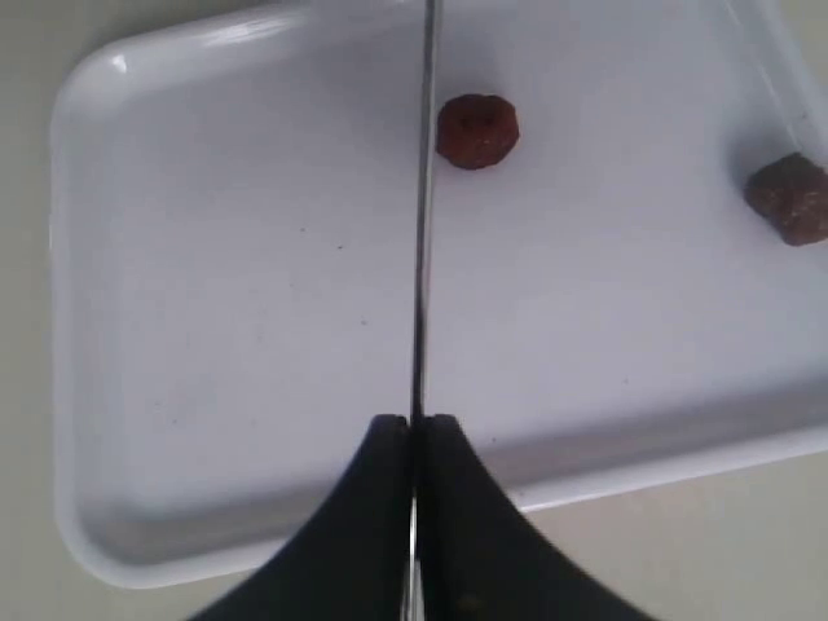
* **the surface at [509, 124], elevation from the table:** 0.019 m
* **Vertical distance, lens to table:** 0.198 m
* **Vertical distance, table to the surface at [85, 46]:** 0.000 m
